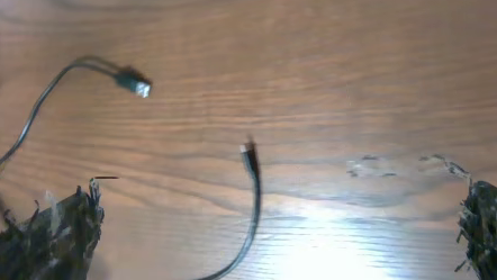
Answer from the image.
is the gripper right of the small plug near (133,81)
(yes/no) yes
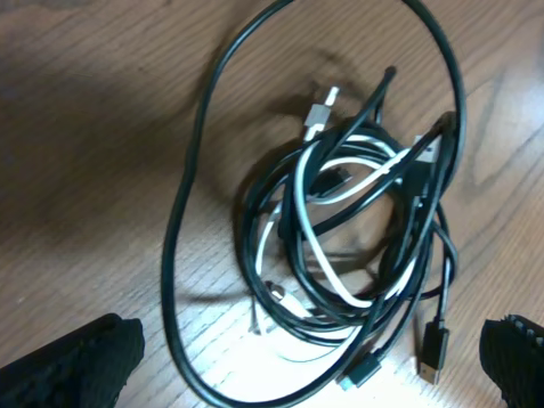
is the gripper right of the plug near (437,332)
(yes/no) no
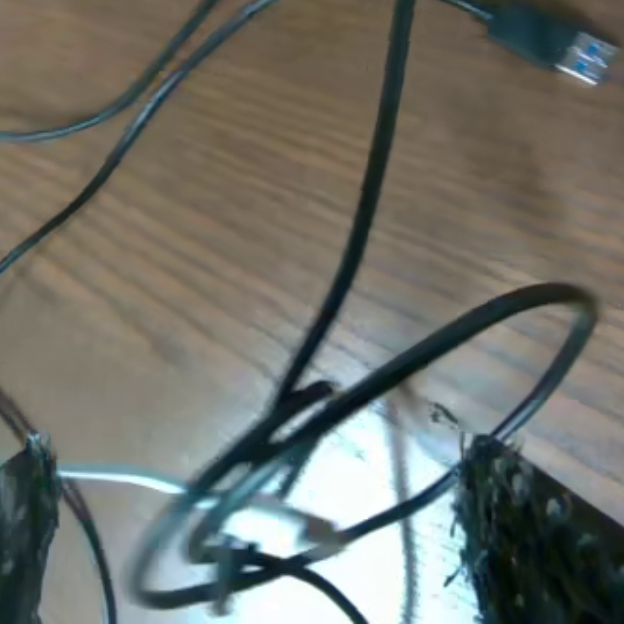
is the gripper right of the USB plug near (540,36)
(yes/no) no
